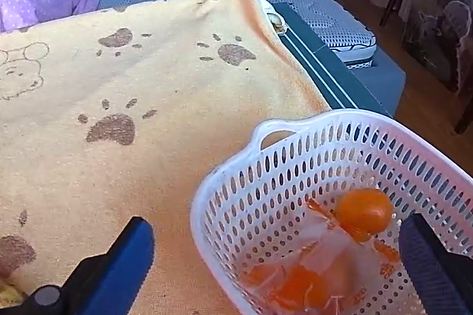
Judging by the image, how wide do you think the loose orange is?
~4.0cm

What's the range from the camera to the loose orange?
~23.6cm

how far apart the loose orange @ (363,208) and the paw-print blanket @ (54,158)
~25.1cm

